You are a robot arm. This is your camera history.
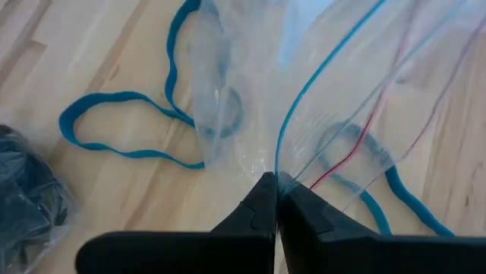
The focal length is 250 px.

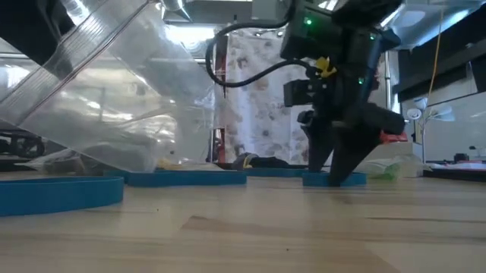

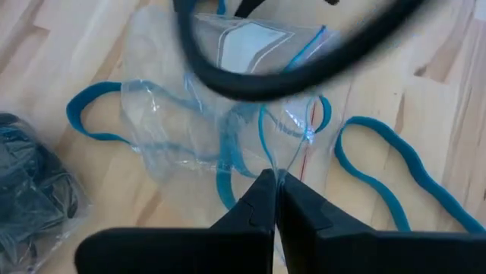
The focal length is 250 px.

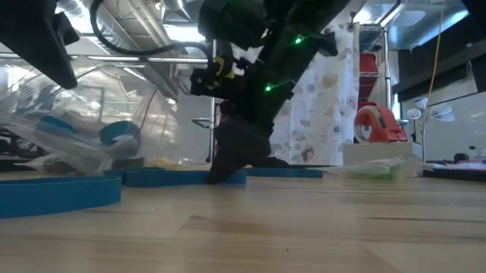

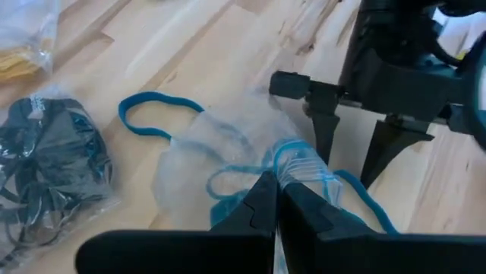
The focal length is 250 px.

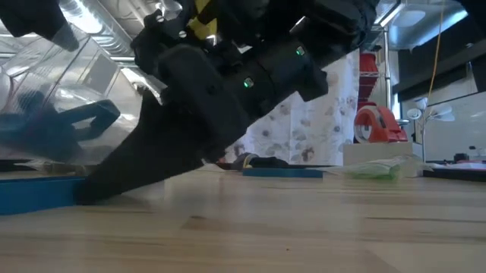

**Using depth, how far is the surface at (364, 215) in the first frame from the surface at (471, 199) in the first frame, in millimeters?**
83

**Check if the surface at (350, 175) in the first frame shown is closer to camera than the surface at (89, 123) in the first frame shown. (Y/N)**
Y

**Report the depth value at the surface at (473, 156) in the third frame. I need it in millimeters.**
198

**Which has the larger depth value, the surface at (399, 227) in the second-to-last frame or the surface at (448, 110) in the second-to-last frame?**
surface at (399, 227) in the second-to-last frame

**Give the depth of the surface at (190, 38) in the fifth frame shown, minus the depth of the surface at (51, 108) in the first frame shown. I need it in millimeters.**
69

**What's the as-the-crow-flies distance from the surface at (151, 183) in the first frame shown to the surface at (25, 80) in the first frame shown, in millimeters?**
188

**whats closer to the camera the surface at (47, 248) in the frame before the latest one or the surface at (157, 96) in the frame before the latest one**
surface at (47, 248) in the frame before the latest one

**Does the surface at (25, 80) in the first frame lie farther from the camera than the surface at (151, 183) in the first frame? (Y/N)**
Y

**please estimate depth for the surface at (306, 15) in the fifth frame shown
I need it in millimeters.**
345

